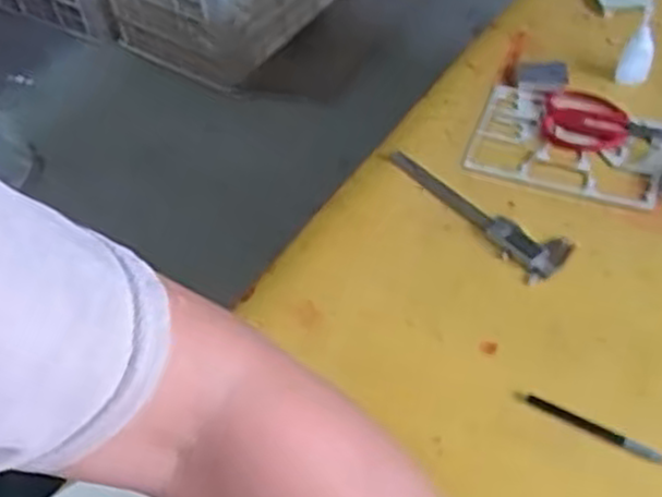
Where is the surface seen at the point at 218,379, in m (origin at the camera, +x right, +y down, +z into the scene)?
(-0.042, 0.051, 0.319)

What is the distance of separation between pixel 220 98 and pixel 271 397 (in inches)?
80.10

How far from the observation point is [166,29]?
87.54 inches

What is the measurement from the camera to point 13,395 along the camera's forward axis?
264 millimetres

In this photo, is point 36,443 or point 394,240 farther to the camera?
point 394,240

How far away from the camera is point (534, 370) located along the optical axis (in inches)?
28.39

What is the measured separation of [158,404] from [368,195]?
59.2cm

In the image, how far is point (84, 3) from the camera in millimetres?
2281

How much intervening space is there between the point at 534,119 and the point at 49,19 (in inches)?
72.36

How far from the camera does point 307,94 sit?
7.397ft

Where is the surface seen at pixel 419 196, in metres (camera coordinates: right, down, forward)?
(0.097, -0.056, 0.887)

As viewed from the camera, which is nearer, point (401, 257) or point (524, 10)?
point (401, 257)

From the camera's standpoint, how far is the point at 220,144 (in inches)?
93.32

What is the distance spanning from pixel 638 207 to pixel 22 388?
2.349 ft

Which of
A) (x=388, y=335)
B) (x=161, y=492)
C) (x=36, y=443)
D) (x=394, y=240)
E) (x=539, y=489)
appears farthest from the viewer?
(x=394, y=240)

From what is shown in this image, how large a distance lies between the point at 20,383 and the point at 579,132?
0.781 metres

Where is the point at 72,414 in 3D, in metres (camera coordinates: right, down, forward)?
(-0.084, 0.055, 0.281)

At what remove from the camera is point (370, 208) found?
87.1 cm

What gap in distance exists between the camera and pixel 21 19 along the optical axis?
2.481 metres

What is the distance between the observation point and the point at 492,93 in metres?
0.978

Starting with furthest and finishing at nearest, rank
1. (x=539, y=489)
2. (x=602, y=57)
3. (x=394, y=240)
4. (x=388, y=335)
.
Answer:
(x=602, y=57) > (x=394, y=240) > (x=388, y=335) > (x=539, y=489)

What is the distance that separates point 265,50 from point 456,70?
113.5cm

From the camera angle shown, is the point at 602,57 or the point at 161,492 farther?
the point at 602,57
